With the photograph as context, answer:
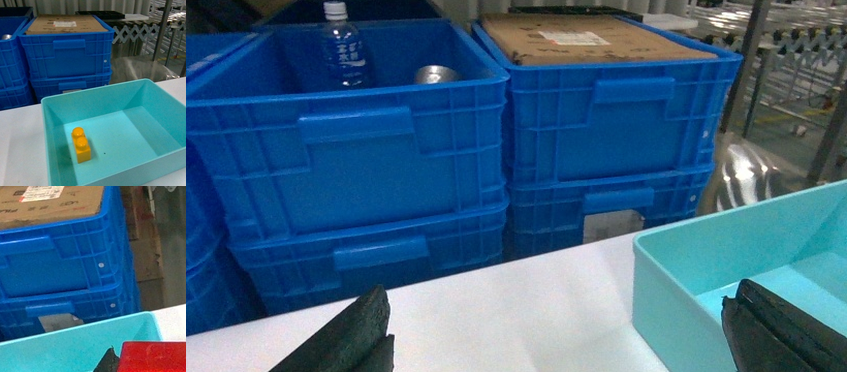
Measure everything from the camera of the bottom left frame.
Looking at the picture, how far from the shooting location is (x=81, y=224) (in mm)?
582

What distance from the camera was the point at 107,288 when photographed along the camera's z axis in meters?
0.66

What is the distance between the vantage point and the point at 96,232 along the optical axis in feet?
1.94

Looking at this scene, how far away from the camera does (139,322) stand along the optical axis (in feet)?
1.63

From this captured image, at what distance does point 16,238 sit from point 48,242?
6.1 cm

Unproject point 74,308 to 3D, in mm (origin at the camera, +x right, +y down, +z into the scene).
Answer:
(-39, 64, 682)

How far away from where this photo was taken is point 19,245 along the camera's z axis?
60.6 cm

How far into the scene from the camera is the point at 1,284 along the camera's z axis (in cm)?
68.4

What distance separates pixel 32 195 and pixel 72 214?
0.647ft

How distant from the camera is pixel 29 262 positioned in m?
0.65

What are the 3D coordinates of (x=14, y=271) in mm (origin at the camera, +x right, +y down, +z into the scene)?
(-156, -15, 662)

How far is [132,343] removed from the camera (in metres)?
0.11

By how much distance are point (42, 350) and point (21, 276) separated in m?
0.20

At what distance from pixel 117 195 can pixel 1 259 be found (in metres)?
0.33

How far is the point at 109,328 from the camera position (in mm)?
498

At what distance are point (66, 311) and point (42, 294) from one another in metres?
0.06

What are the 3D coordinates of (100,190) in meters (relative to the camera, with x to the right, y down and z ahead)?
(0.018, -0.197, 0.711)

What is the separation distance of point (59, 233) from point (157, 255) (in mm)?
572
